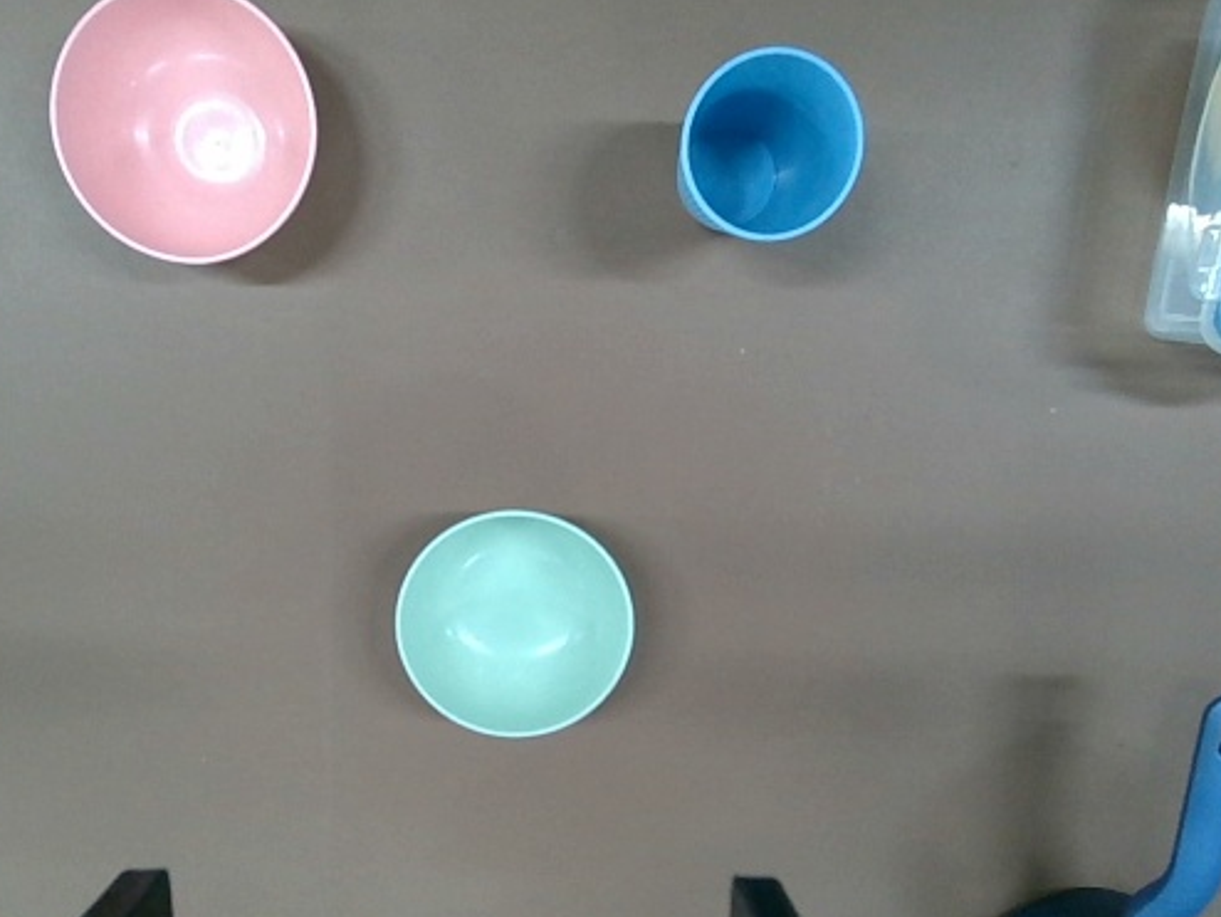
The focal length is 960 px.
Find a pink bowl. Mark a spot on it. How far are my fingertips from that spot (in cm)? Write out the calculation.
Where the fingertips would meet: pixel (459, 898), depth ≈ 16.4 cm
Pink bowl: pixel (184, 124), depth ≈ 52.1 cm
Forward = object depth - fingertip depth = 52.1 - 16.4 = 35.7 cm
Right of the fingertips ≈ -17.5 cm
Down from the fingertips ≈ -29.3 cm
Total distance = √(forward² + right² + down²) = √(35.7² + (-17.5)² + (-29.3)²) = 49.4 cm
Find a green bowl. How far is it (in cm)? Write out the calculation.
Pixel: (512, 609)
Edge pixels: (396, 622), (633, 622)
Size in the image = 633 - 396 = 237 px
Actual size ≈ 13.9 cm
Distance from the camera = focal length × actual size / size in the image = 960 × 13.9 / 237 = 56.3 cm
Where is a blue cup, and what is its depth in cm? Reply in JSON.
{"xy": [772, 132], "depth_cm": 50.1}
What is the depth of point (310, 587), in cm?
59.3
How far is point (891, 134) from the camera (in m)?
0.53
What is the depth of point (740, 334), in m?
0.55
